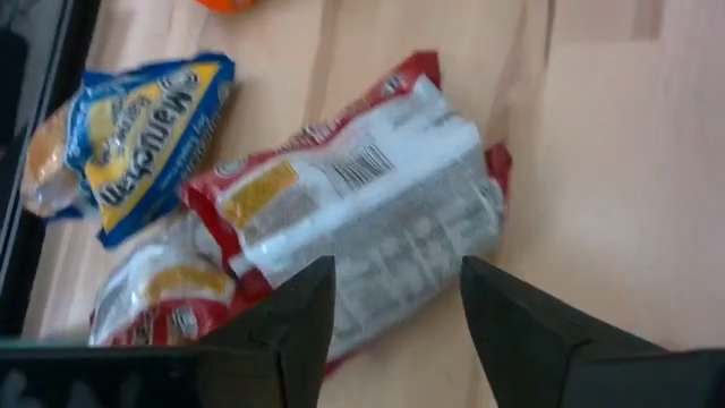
### Which way should the end effector shift to line up with the blue-yellow packet at (137, 141), left or right?
left

### how far forward must the claw go to be level with the blue-yellow packet at (137, 141)
10.1 cm

### do i go right to grab the red-silver Maruchan packet at (363, 215)? (yes/no)
no

### which way in the cam pic up or down so the jaws face the blue-yellow packet at (137, 141)
up

